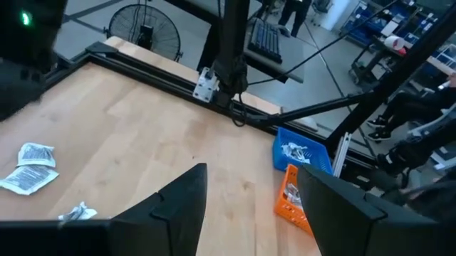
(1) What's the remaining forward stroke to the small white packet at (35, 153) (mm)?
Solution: 231 millimeters.
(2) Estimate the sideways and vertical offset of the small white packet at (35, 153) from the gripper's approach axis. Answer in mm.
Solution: 319 millimeters left, 103 millimeters down.
